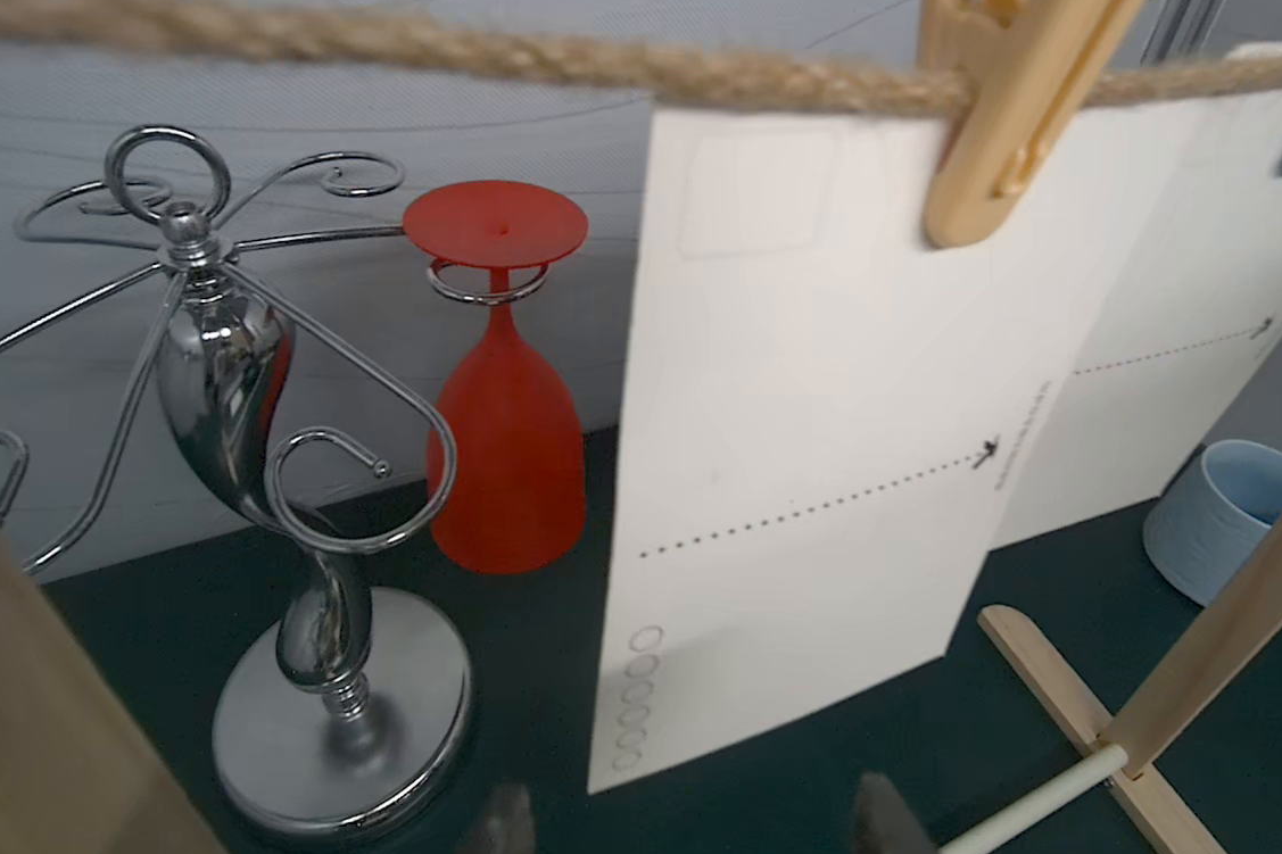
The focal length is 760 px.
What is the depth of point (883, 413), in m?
0.13
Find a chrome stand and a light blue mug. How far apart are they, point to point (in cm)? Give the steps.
Chrome stand: pixel (335, 751), depth ≈ 42.9 cm
Light blue mug: pixel (1184, 552), depth ≈ 56.8 cm
Offset across the image ≈ 57.3 cm
Depth offset = 56.8 − 42.9 = 13.9 cm
Total distance = √(offset across the image² + depth offset²) = √(57.3² + 13.9²) = 59.0 cm
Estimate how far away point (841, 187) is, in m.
0.10
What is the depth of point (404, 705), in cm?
45.1
